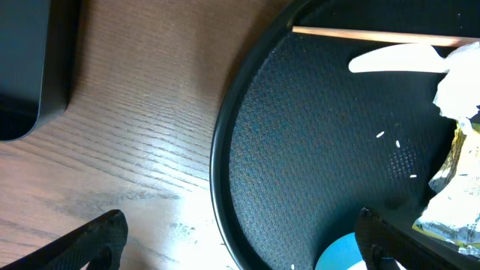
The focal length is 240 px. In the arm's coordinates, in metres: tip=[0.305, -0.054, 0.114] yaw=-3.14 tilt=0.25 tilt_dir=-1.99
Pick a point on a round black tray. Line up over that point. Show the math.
Round black tray: pixel (304, 167)
Spot straight below the gripper: (226, 144)
Gap right in the picture ≈ 0.072 m
Gap up in the picture ≈ -0.024 m
Picture right, in the arm's axes = (cos(yaw), sin(yaw)) = (cos(-3.14), sin(-3.14)) = (-1.000, -0.002)
Picture up, in the arm's axes = (-sin(yaw), cos(yaw)) = (0.002, -1.000)
Move = gap right * picture right + gap up * picture up = 0.072 * (-1.000, -0.002) + (-0.024) * (0.002, -1.000) = (-0.072, 0.024) m
Target = tip + move = (0.305, -0.054) + (-0.072, 0.024) = (0.233, -0.030) m
Distance to move = sqrt((-0.072)^2 + 0.024^2) = 0.076 m
Lined up already (within 0.02 m)? 0.076 >= 0.02, so no
